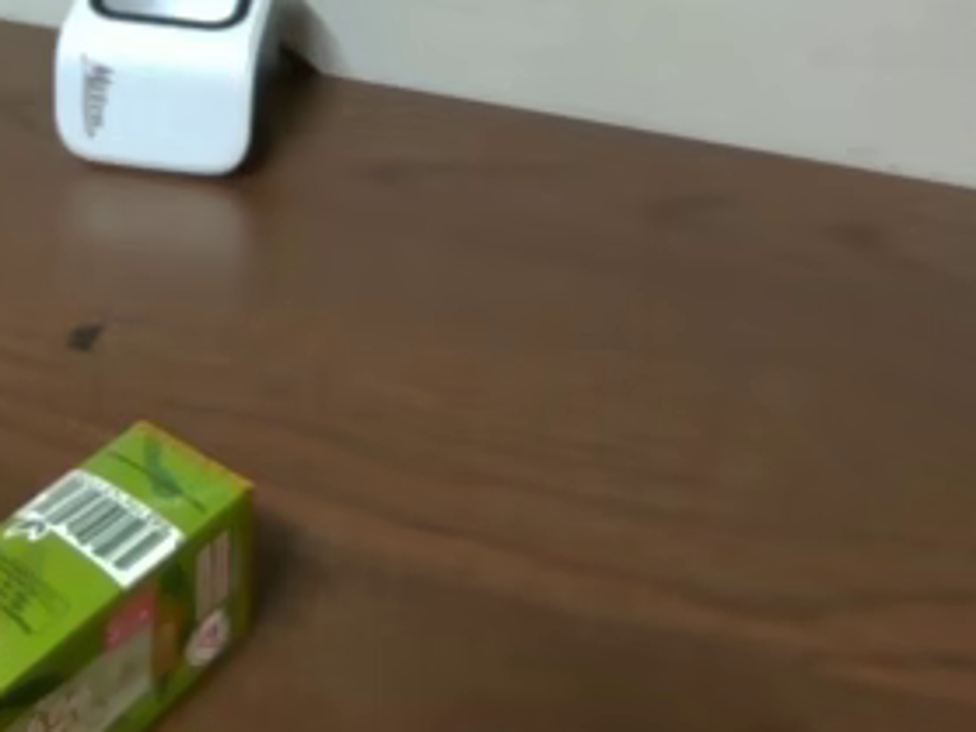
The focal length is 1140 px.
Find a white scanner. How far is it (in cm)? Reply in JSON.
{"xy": [169, 19], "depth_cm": 48.6}
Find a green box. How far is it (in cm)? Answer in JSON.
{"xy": [71, 625], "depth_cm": 22.1}
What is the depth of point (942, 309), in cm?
46.8
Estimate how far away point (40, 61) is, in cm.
59.7
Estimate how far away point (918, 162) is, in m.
0.564
